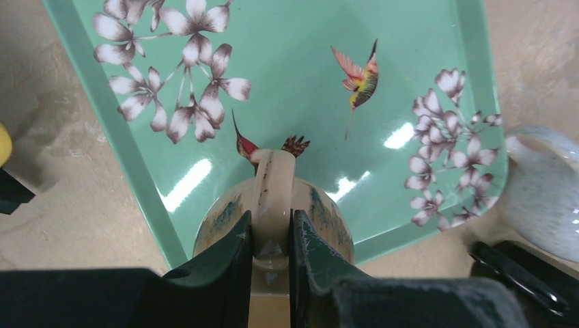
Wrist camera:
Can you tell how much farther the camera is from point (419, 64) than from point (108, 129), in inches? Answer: Around 1.6 inches.
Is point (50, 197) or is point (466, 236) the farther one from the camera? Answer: Point (466, 236).
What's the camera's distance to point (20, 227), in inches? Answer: Around 8.9 inches.
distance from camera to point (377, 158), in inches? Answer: Around 10.2 inches.
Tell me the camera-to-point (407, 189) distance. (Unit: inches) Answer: Around 10.6 inches.
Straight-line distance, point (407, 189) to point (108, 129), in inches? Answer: Around 9.8 inches.
